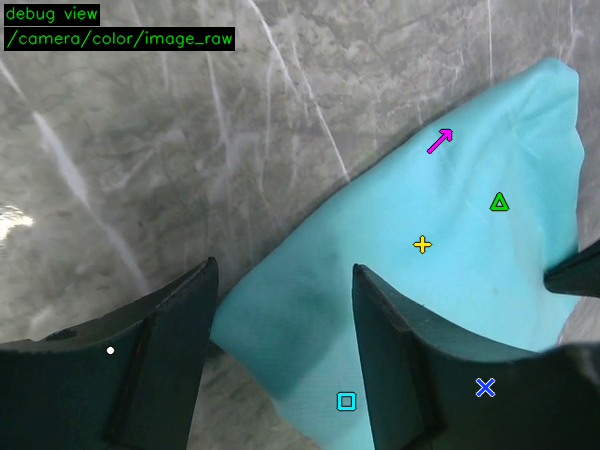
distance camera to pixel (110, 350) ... 6.7 cm
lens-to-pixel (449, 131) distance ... 19.9 cm
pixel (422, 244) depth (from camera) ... 19.0 cm
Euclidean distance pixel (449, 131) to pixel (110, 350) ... 19.1 cm
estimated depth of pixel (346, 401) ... 16.4 cm
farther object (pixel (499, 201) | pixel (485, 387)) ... pixel (499, 201)
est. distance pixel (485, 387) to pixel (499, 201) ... 19.8 cm
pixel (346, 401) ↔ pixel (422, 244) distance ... 8.6 cm
